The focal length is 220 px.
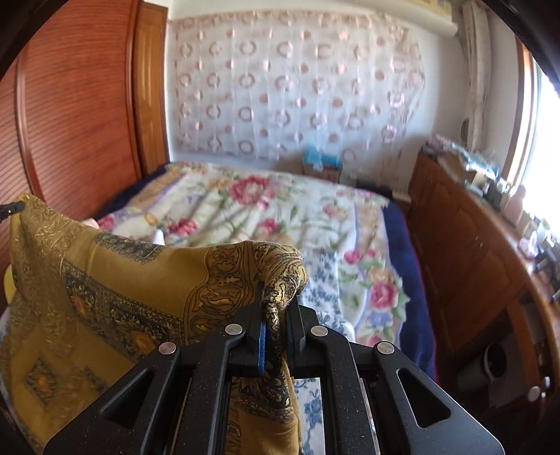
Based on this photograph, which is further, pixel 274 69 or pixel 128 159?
pixel 274 69

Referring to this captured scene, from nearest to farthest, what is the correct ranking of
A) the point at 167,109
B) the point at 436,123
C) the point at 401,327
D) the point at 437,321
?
the point at 401,327 → the point at 437,321 → the point at 436,123 → the point at 167,109

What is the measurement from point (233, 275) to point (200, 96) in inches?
82.86

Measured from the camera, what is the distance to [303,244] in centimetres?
80.9

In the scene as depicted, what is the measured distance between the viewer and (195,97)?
165.6 centimetres

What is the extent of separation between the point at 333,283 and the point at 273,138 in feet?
5.028

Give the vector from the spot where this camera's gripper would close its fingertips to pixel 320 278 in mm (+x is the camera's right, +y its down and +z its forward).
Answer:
(141, 107, 517)

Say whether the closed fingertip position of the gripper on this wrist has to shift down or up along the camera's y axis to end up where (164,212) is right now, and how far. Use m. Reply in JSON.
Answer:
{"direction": "up", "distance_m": 0.128}

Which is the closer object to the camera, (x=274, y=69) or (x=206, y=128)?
(x=274, y=69)

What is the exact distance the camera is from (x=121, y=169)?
98.7 cm

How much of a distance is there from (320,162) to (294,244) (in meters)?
1.104

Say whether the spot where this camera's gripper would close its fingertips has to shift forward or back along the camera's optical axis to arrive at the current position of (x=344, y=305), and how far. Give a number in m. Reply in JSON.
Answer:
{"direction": "forward", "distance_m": 0.472}

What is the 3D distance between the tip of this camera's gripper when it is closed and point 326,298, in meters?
0.509

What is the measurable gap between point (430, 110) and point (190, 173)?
1.976m

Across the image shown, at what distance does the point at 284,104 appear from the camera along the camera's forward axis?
159.4 centimetres

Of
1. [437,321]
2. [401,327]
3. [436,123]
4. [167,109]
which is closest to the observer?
[401,327]

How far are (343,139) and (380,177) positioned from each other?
492 mm

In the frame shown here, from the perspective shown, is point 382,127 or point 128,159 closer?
point 128,159

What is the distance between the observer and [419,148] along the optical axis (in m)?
1.500

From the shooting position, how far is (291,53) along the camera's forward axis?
1.299 m

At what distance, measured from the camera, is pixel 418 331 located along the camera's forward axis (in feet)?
1.650

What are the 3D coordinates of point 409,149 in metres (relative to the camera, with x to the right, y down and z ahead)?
(1.195, -0.727, 1.530)

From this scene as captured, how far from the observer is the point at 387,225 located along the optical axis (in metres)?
0.954

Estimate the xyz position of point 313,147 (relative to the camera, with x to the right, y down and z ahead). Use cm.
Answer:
(34.1, -74.1, 176.3)

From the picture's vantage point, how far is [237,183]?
1.157 meters

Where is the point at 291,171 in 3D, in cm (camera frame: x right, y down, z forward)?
(16.3, -55.8, 192.9)

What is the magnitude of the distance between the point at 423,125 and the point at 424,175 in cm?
46.4
